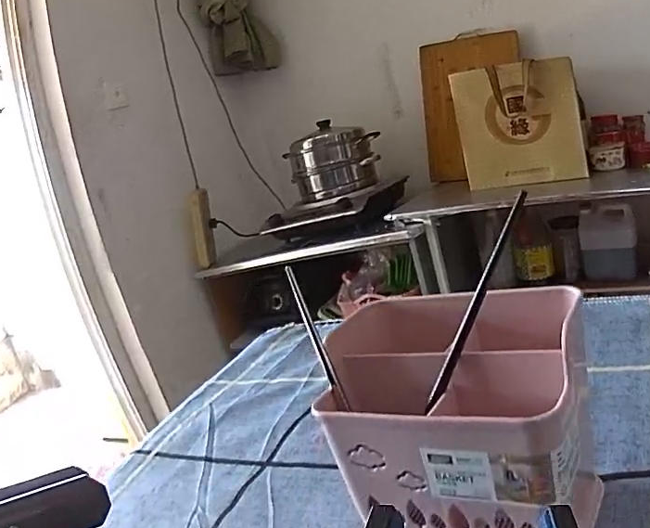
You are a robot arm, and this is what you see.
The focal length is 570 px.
What's the depth to the spot at (x=573, y=262), in m? Roughly is fine.
1.5m
How much farther than the spot at (x=500, y=406) is the spot at (x=239, y=326) from the camera, in m? Roughly is fine.
1.5m
Tell me how much more distant the spot at (x=167, y=32) is than the spot at (x=512, y=330). Measure in m. Roughly is fine.
1.3m
Given the spot at (x=14, y=415) and the spot at (x=63, y=173), return the one farther from the camera.
the spot at (x=14, y=415)
Give the 3D distance separating the spot at (x=239, y=326) and the spot at (x=512, y=330). Measure in m. Roughly is fine.
1.5m
What distance is there between the spot at (x=573, y=262) and the spot at (x=167, y=32), in m? Roughly is fine.
1.4m
